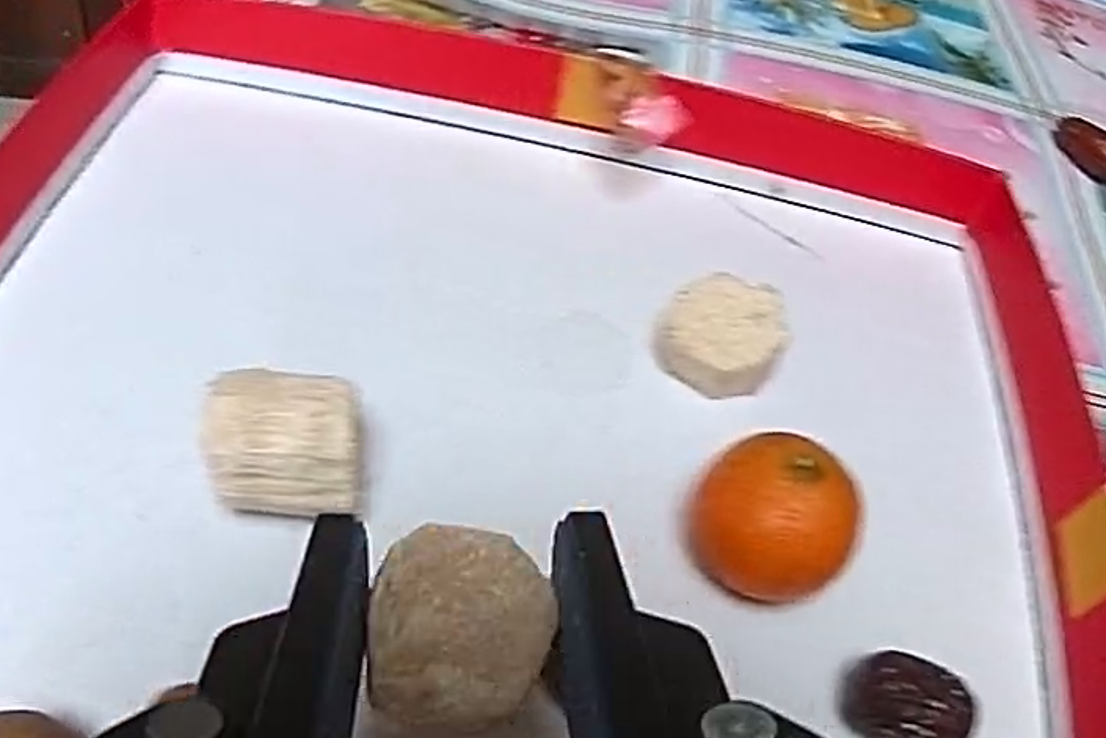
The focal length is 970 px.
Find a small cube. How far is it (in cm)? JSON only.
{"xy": [719, 335], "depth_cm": 20.5}
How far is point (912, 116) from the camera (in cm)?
31.1
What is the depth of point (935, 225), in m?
0.259
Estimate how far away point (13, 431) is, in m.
0.187
